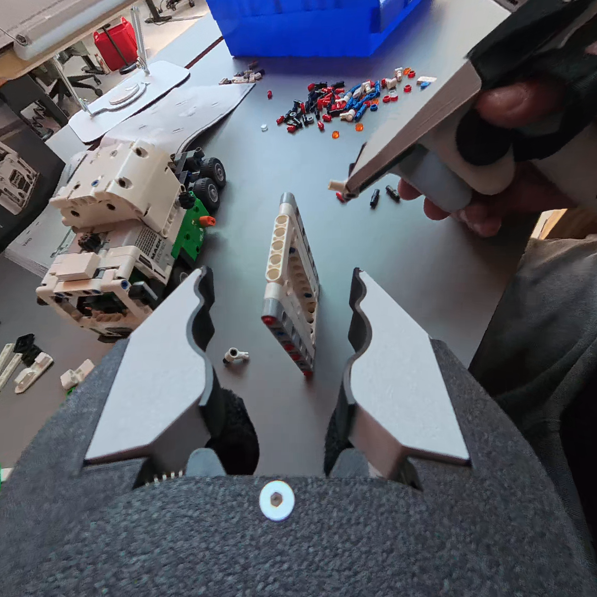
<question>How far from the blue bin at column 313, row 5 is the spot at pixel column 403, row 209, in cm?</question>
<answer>~31.8 cm</answer>
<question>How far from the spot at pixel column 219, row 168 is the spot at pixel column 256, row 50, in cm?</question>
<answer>~30.0 cm</answer>
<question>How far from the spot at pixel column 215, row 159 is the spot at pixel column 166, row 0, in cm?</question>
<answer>~556.6 cm</answer>
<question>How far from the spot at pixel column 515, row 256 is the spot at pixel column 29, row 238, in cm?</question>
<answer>~51.6 cm</answer>
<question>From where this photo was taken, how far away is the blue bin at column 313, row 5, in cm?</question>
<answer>~35.8 cm</answer>
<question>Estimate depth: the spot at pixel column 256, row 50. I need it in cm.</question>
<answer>~45.7 cm</answer>
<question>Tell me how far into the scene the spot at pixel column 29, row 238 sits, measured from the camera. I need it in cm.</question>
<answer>~34.8 cm</answer>
